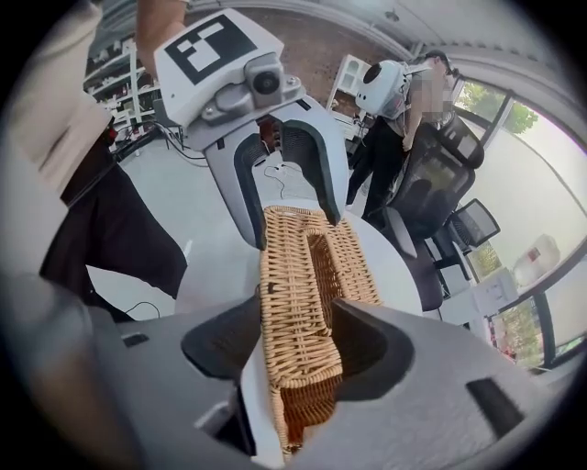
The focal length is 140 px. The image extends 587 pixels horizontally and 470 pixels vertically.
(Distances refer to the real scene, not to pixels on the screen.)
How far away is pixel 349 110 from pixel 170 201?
3.682 meters

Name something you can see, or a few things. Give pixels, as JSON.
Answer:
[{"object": "lid", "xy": [299, 303]}, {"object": "person", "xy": [415, 123]}]

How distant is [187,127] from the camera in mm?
101

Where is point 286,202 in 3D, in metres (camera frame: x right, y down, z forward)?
(-0.023, -0.073, 0.361)

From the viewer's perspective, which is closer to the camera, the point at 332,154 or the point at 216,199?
the point at 332,154

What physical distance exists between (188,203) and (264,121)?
1575mm

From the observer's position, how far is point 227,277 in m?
0.219

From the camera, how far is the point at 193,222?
3.702 ft

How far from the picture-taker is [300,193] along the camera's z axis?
64.11 inches

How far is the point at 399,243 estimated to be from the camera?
381 mm

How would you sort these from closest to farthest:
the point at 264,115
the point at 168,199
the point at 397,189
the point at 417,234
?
the point at 264,115, the point at 397,189, the point at 417,234, the point at 168,199

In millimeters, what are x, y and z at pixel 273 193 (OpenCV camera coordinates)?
(-242, -417, 1526)

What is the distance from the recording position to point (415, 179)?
54.6 cm

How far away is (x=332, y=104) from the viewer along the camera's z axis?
2.227 metres

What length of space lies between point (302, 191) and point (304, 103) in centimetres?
159.5

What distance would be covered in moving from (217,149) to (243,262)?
190mm

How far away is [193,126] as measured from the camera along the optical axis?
0.102 meters

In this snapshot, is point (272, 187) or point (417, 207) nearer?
point (417, 207)
